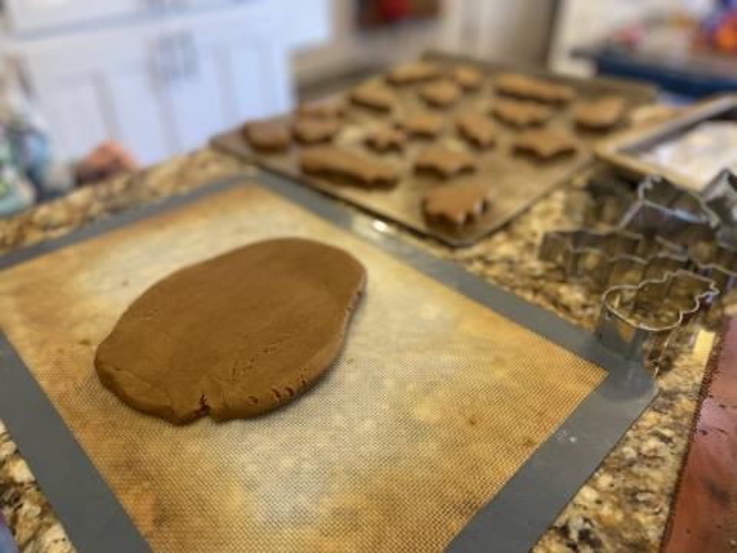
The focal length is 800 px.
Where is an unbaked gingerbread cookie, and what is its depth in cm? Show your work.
Position in the image: (349, 166)
Endpoints: (301, 155), (398, 177)
Size in pixels = √((398 − 301)² + (177 − 155)²) = 99 px
True size ≈ 9.3 cm
Distance = focal length × true size / size in pixels = 800 × 9.3 / 99 = 75.2 cm
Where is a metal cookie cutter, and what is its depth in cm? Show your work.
Position in the image: (610, 257)
Endpoints: (539, 251), (690, 261)
Size in pixels = √((690 − 539)² + (261 − 251)²) = 151 px
True size ≈ 11.6 cm
Distance = focal length × true size / size in pixels = 800 × 11.6 / 151 = 61.5 cm
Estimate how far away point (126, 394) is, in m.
0.52
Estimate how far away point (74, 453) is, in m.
0.50
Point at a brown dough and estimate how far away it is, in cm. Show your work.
Position in the image: (234, 331)
Endpoints: (105, 383), (363, 278)
Size in pixels = √((363 − 105)² + (383 − 278)²) = 279 px
True size ≈ 19.5 cm
Distance = focal length × true size / size in pixels = 800 × 19.5 / 279 = 55.9 cm
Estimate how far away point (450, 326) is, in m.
0.57
